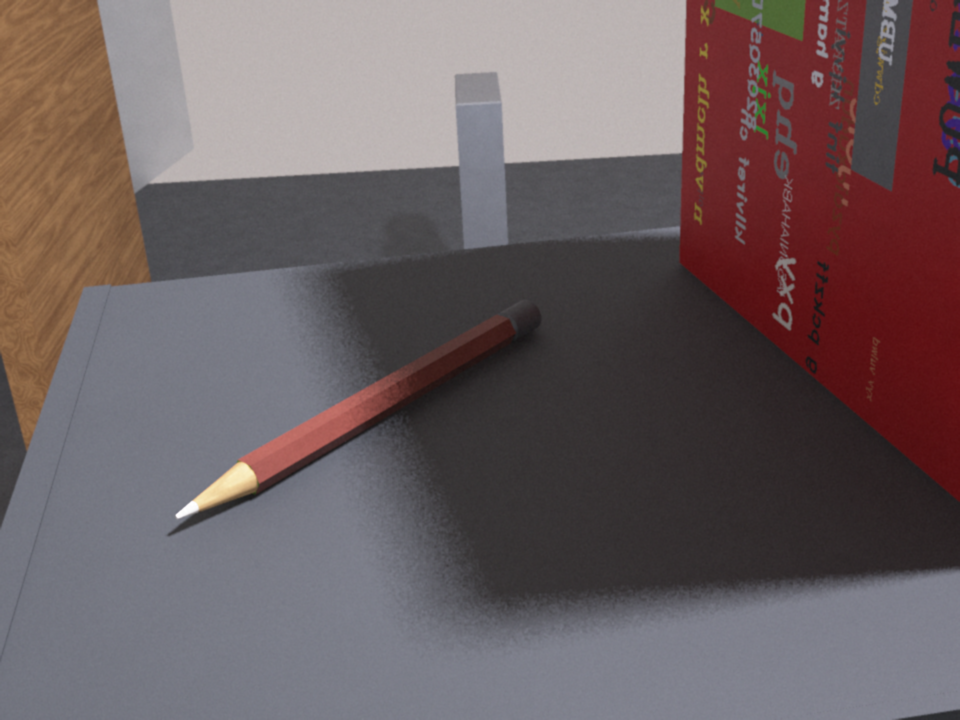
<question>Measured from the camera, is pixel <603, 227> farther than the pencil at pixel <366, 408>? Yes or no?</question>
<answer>Yes</answer>
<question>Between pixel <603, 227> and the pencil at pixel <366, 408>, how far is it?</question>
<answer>Roughly 404.3 cm</answer>
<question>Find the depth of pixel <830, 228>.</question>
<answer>Roughly 28.3 cm</answer>
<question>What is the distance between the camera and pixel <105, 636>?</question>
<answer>Roughly 22.9 cm</answer>
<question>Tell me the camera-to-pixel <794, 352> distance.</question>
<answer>Roughly 31.0 cm</answer>
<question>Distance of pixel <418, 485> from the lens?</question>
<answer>Roughly 27.0 cm</answer>
